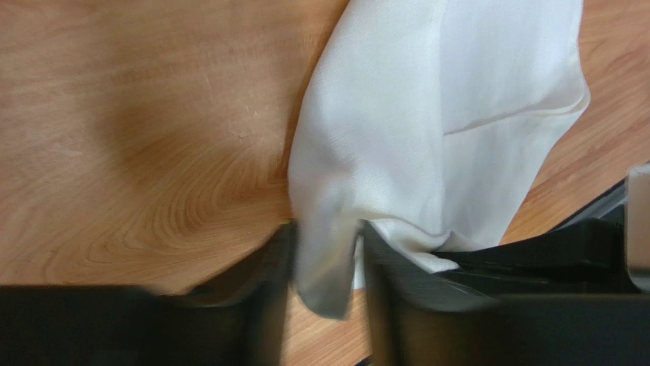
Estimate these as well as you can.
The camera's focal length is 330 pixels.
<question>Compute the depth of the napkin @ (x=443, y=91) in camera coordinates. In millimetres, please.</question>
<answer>Roughly 207 mm</answer>
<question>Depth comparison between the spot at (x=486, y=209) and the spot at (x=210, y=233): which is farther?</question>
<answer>The spot at (x=486, y=209)</answer>
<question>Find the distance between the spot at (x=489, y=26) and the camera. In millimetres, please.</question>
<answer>Roughly 210 mm</answer>
